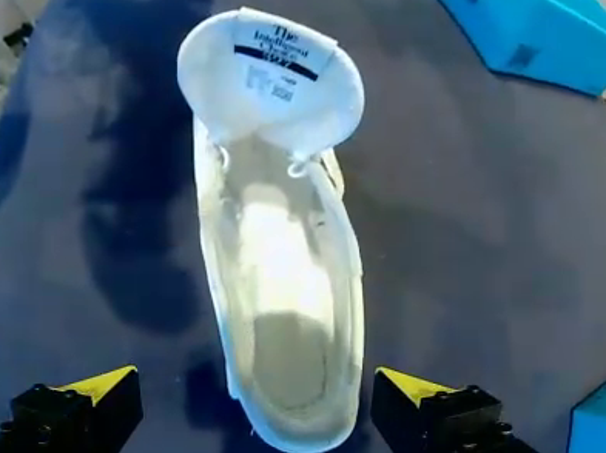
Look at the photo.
Going straight from the surface at (x=262, y=56) to the shoe at pixel (x=282, y=295) covers 161 millimeters.
From the look of it, the shoe at pixel (x=282, y=295) is 227 millimeters from the camera.
Comparing the surface at (x=235, y=87) with the surface at (x=492, y=338), the object at greater depth is the surface at (x=492, y=338).
The actual distance between the surface at (x=48, y=251) and the surface at (x=235, y=87) is close to 244 millimeters.
The range from the camera to the surface at (x=63, y=276) is 229 millimeters.
The depth of the surface at (x=262, y=56) is 116 millimeters.
The estimated depth of the surface at (x=170, y=415) from the camera is 206 millimeters.
